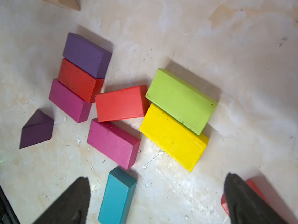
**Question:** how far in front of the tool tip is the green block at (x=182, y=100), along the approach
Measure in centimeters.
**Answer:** 7.2

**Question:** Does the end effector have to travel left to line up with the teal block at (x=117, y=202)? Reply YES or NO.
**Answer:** YES

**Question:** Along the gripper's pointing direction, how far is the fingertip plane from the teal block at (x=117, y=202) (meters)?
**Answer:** 0.055

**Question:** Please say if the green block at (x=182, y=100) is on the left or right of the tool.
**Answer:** right

